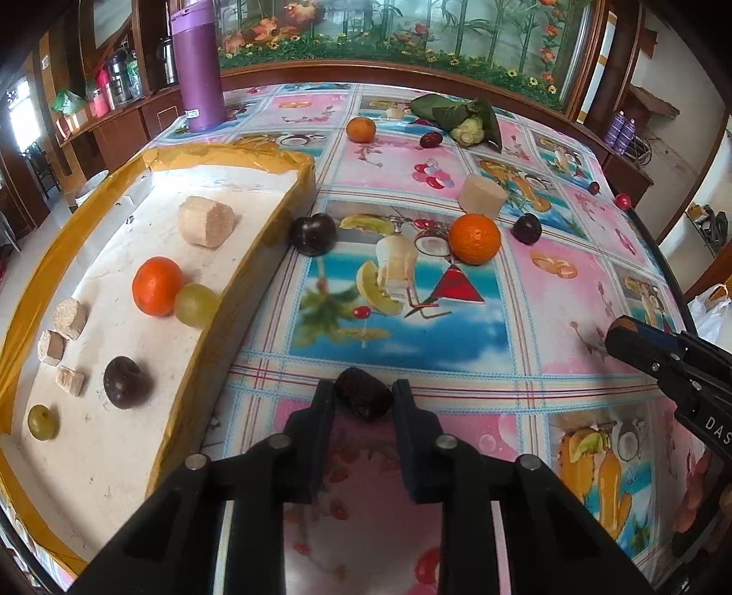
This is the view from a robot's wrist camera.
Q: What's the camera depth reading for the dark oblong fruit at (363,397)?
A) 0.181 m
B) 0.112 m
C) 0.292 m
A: B
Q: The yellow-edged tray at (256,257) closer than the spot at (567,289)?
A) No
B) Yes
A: B
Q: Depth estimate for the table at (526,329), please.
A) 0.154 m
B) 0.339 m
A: A
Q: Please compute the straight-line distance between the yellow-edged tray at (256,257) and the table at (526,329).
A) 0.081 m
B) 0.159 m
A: B
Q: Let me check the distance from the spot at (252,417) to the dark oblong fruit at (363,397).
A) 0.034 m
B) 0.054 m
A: B
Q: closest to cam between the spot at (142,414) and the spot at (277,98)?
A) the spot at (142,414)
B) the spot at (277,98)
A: A
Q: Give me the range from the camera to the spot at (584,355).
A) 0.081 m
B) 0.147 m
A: B
